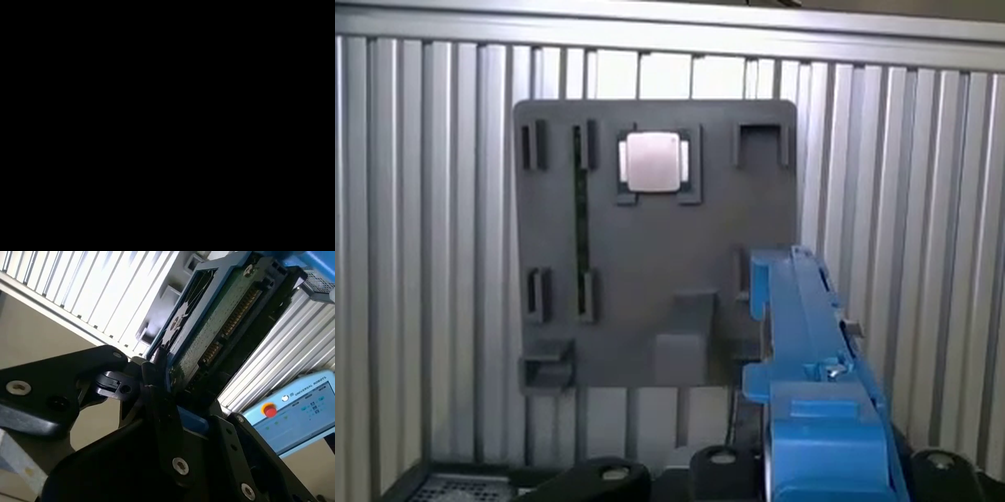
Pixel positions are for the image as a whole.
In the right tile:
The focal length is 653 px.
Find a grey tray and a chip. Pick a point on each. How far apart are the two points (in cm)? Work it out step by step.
Grey tray: pixel (654, 303), depth ≈ 48.1 cm
Chip: pixel (654, 161), depth ≈ 46.1 cm
Offset in the image plane ≈ 10.4 cm
Depth offset = 48.1 - 46.1 = 2.0 cm
Total distance = sqrt(offset in the image plane^2 + depth offset^2) = sqrt(10.4^2 + 2.0^2) = 10.6 cm
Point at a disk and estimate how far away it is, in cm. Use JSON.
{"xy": [802, 320], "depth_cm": 18.0}
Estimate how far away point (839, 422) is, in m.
0.116
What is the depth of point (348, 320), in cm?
47.8
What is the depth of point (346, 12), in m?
0.466
